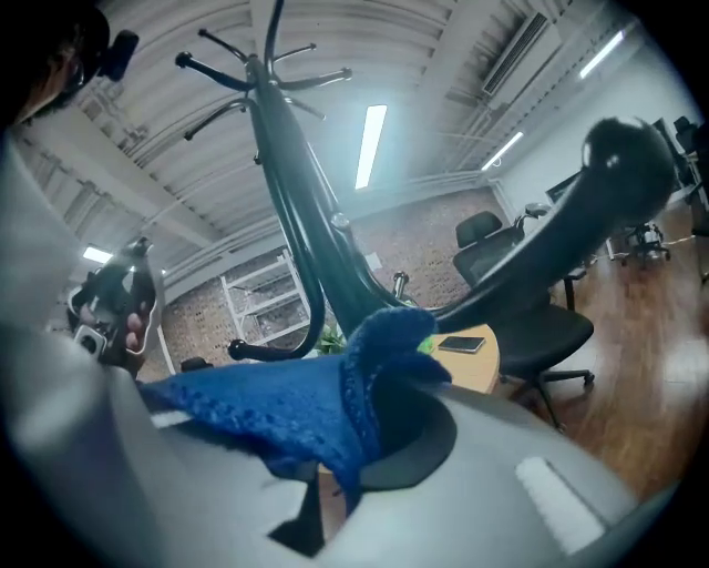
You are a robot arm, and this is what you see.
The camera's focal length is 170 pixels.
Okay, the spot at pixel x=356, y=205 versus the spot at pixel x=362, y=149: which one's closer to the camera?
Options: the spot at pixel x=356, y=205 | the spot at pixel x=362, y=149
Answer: the spot at pixel x=362, y=149
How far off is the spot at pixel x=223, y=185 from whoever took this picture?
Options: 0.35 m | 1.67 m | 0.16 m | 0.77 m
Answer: 1.67 m
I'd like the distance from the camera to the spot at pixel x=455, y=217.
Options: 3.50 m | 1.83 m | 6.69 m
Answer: 3.50 m
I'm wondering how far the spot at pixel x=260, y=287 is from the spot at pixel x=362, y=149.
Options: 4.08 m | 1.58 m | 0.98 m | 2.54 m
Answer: 2.54 m
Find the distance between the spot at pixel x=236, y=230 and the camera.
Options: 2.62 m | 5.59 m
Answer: 2.62 m
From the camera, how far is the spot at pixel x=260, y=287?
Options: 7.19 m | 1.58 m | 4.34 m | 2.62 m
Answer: 2.62 m
